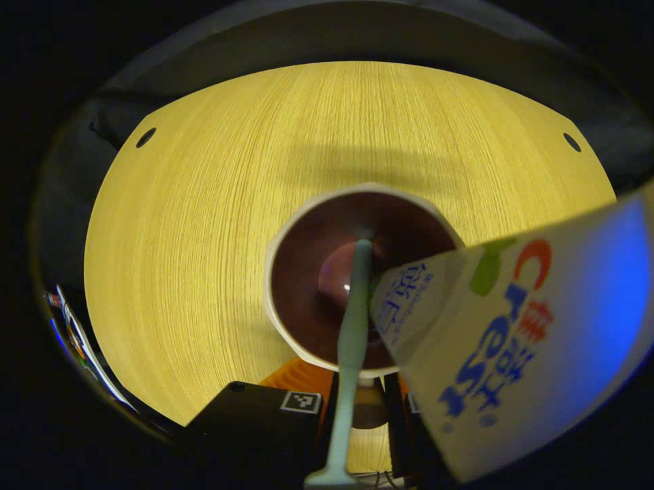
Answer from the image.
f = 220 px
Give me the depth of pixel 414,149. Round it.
27 centimetres

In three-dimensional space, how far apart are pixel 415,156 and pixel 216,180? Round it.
30 centimetres

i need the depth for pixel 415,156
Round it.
27 centimetres

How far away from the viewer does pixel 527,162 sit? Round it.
24 centimetres

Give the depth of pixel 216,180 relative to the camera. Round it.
30 centimetres

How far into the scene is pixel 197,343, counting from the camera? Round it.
26 centimetres

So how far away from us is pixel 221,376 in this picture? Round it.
25 centimetres

